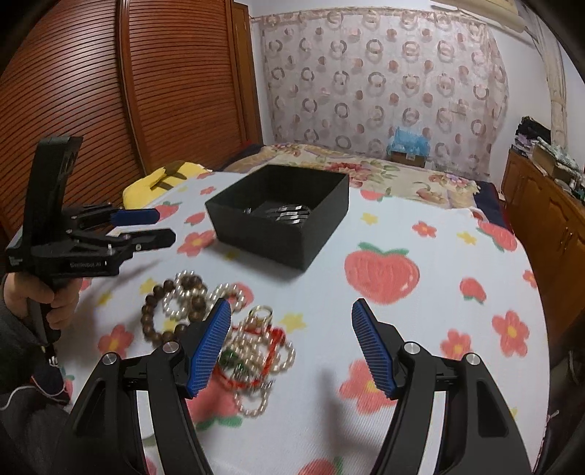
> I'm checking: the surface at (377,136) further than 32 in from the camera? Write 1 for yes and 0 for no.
1
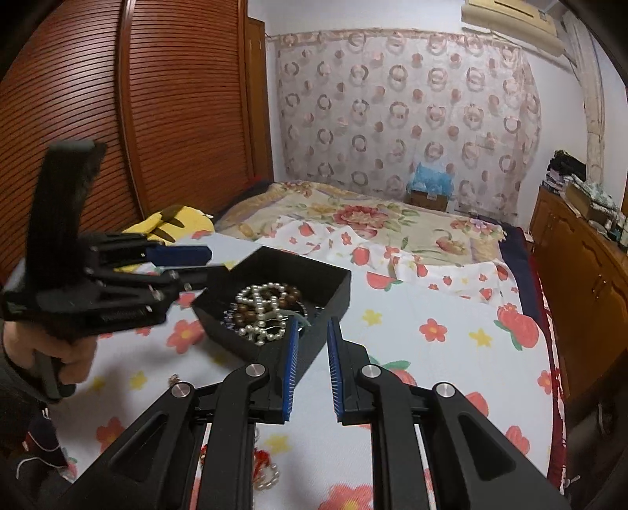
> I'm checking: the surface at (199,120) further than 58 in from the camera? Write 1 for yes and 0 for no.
0
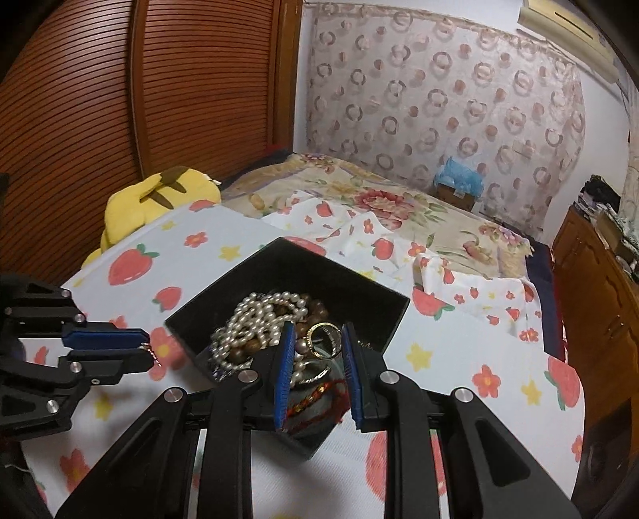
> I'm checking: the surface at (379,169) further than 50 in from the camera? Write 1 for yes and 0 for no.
1
